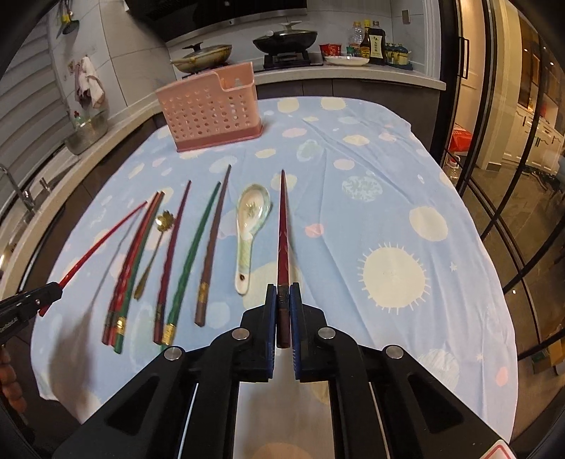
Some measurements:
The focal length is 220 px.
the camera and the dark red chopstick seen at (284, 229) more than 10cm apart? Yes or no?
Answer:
yes
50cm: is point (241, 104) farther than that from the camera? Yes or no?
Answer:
no
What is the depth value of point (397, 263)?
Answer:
about 18.0cm
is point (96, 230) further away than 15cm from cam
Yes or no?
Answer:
yes
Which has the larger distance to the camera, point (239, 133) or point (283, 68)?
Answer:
point (283, 68)
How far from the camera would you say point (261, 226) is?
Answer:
about 22.9cm
